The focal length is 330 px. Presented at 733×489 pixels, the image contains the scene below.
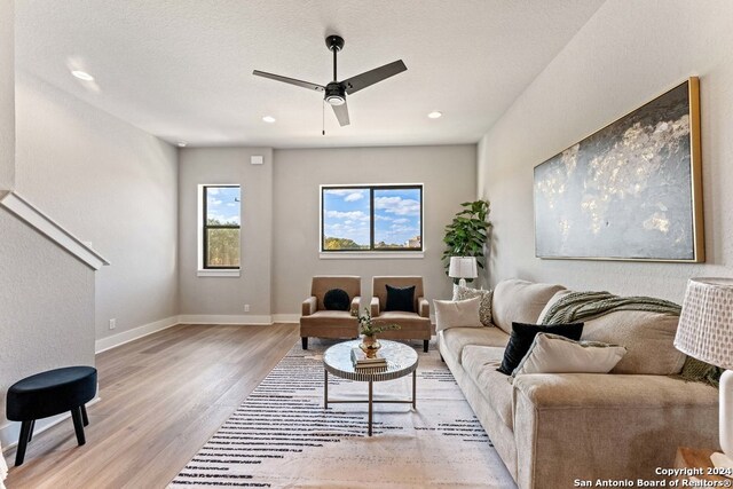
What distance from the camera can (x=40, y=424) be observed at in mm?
2219

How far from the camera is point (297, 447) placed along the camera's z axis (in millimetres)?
2045

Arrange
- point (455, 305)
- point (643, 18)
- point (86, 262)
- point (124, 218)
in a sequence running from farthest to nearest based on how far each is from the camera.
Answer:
point (124, 218) > point (455, 305) > point (86, 262) > point (643, 18)

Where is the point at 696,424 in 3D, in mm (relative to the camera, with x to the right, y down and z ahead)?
(1331, 724, 1327)

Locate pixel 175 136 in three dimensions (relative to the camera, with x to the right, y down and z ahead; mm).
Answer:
(-2895, -1635, 5004)

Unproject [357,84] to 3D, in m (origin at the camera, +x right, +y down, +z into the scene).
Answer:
(-0.06, -1.21, 2.49)

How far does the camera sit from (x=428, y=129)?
4.71 meters

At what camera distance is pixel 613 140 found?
214 centimetres

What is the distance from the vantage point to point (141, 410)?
253 cm

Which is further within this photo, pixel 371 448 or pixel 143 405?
pixel 143 405

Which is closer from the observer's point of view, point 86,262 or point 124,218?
point 86,262

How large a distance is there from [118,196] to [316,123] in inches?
109

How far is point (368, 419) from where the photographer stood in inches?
91.6

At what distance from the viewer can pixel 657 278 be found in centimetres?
185

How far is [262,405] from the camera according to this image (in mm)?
2584

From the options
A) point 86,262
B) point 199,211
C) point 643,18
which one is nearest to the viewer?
point 643,18

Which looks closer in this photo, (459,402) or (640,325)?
(640,325)

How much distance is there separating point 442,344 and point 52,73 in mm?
4676

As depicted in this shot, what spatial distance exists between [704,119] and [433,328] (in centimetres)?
394

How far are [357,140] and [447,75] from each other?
2175 millimetres

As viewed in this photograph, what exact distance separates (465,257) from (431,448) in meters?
2.94

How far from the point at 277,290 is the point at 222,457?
371 centimetres

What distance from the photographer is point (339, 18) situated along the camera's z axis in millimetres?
2391
